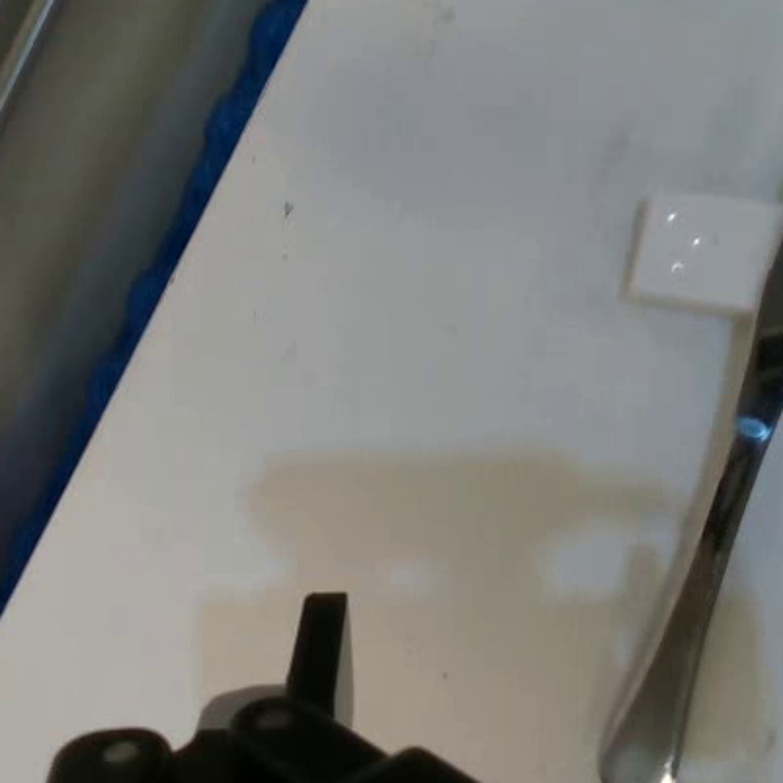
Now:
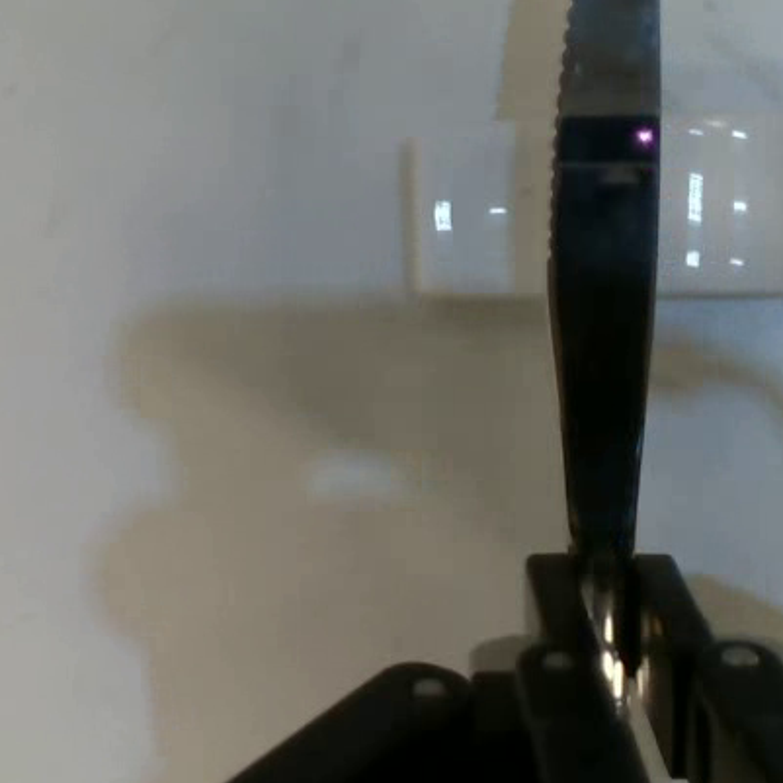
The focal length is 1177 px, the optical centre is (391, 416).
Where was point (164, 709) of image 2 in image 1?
[400, 541]
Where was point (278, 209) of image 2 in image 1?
[549, 231]
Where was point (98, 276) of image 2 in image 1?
[424, 252]
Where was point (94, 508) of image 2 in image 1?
[385, 400]
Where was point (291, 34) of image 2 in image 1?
[583, 125]
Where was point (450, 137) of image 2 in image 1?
[671, 202]
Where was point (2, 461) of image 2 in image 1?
[334, 359]
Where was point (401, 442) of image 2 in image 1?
[596, 392]
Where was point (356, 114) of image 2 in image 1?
[613, 180]
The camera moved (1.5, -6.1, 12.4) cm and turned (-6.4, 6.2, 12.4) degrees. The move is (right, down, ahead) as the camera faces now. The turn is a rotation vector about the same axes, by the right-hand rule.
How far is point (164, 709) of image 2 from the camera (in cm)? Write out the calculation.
Same point in image 1: (400, 541)
Lens distortion: small
Corrected for the turn = (400, 541) rotated by (6.4, -6.2, -12.4) degrees = (286, 419)
Disparity in y = 419 − 709 = -290 px
Pixels from centre = 419 − 416 = 3 px
Depth = (focal length × move down − pixels from centre × move ahead) / disparity = (1177 × (-6.1) − 3 × 12.4) / (-290) = (-7179.7 − 37.2) / (-290) = -7216.9 / (-290) = 24.9 cm
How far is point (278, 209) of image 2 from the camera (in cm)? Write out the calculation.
Same point in image 1: (549, 231)
Lens distortion: small
Corrected for the turn = (549, 231) rotated by (6.4, -6.2, -12.4) degrees = (365, 79)
Disparity in y = 79 − 209 = -130 px
Pixels from centre = 79 − 416 = -337 px
Depth = (focal length × move down − pixels from centre × move ahead) / disparity = (1177 × (-6.1) − (-337) × 12.4) / (-130) = (-7179.7 − (-4178.8)) / (-130) = -3000.9 / (-130) = 23.1 cm
